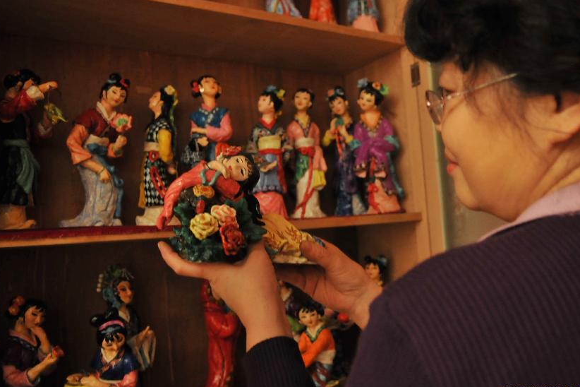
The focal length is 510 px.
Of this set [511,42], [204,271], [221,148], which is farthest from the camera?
[221,148]

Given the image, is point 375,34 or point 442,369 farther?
point 375,34

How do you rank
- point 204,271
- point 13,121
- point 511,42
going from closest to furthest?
1. point 511,42
2. point 204,271
3. point 13,121

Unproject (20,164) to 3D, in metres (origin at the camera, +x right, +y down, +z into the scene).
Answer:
(-0.58, -0.06, 1.10)

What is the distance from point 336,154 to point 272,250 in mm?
860

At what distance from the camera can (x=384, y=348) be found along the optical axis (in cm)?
36

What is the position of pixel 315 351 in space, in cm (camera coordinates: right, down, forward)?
(7, 42, 133)

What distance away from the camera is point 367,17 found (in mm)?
1553

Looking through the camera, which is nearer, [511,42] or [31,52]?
[511,42]

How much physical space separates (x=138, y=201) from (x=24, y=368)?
0.47m

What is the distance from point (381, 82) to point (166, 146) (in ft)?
2.32

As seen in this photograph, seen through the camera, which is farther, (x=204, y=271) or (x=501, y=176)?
(x=204, y=271)

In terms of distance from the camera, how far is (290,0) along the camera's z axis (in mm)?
1519

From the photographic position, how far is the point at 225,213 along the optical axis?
73 cm

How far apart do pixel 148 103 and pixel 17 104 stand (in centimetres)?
38

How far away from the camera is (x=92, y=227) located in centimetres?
108

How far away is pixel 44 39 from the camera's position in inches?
50.3

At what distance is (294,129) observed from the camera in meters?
1.50

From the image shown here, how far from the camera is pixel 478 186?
0.51 m

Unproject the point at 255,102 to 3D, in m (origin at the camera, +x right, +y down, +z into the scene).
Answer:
(-0.11, -0.28, 1.57)

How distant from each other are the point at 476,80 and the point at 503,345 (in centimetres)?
25

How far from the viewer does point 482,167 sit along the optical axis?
49cm

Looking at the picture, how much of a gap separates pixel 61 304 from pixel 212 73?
755 millimetres
